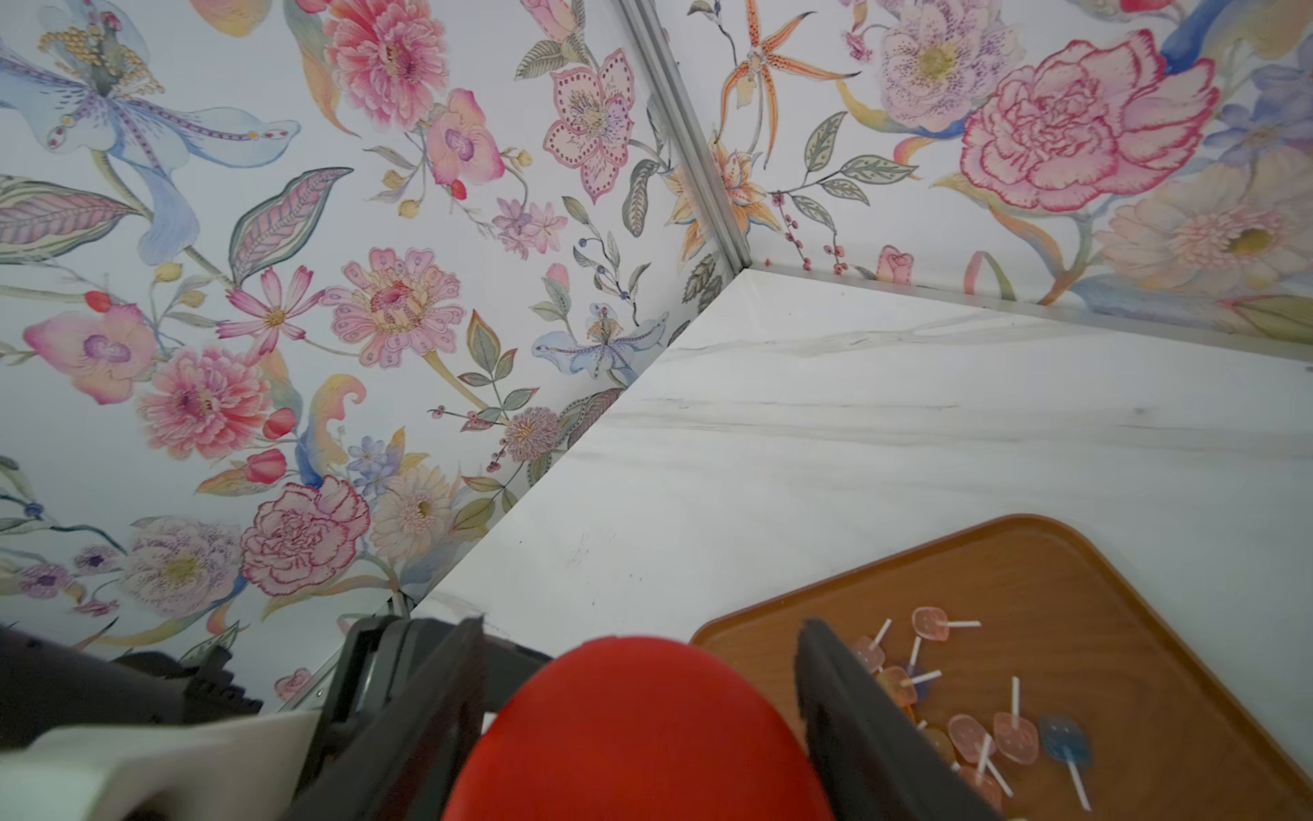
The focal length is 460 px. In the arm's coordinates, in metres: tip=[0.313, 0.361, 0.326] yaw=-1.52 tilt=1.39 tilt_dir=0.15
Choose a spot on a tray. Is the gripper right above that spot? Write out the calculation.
Tray: at (1187, 759)
Where the gripper would land: (644, 655)
Error right in the image ≈ 0.161 m
Error up in the image ≈ 0.038 m (as if seen from straight overhead; perspective puts the point's pixel below the landing spot)
Image right, in the arm's axes = (cos(yaw), sin(yaw)) = (cos(-1.52), sin(-1.52)) = (0.051, -0.999)
Image up, in the arm's axes = (-sin(yaw), cos(yaw)) = (0.999, 0.051)
Move = error right × image right + error up × image up = 0.161 × (0.051, -0.999) + 0.038 × (0.999, 0.051) = (0.046, -0.159) m
Goal = tip + move = (0.313, 0.361) + (0.046, -0.159) = (0.359, 0.202) m
Distance to move = √(0.046² + (-0.159)²) = 0.166 m
Lined up (within 0.02 m)? 0.166 ≥ 0.02, so no
